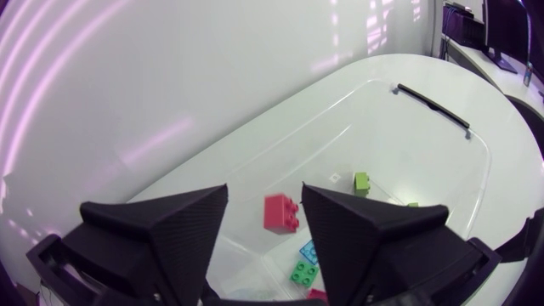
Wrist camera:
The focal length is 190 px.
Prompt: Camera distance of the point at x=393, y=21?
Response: 651 mm.

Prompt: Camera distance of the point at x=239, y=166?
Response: 406 mm.

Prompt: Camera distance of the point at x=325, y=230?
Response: 74 mm.

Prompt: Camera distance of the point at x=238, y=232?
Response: 300 mm.

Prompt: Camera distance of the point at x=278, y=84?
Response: 511 mm.

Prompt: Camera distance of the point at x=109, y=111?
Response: 304 mm.

